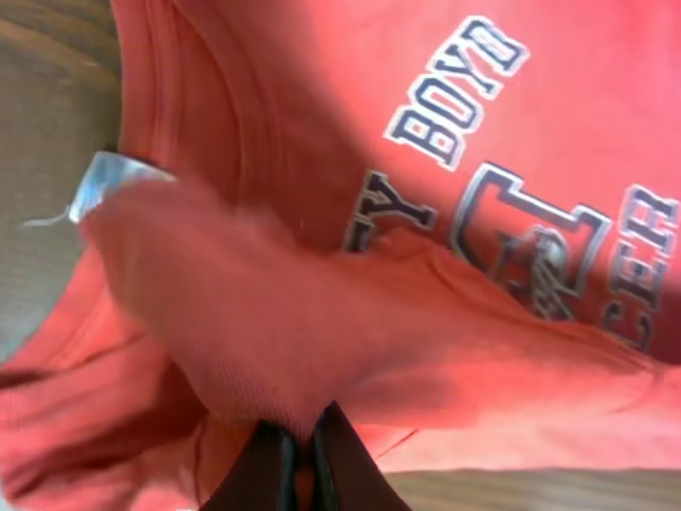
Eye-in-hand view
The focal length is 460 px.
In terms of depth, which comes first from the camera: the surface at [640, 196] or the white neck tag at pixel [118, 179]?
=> white neck tag at pixel [118, 179]
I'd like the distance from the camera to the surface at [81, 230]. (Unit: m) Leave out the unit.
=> 0.187
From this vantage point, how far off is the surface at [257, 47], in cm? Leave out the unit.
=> 20.7
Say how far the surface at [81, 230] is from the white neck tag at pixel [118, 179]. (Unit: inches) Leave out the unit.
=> 1.1
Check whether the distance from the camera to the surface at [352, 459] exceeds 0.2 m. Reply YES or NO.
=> NO
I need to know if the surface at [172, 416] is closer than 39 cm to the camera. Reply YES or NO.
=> YES
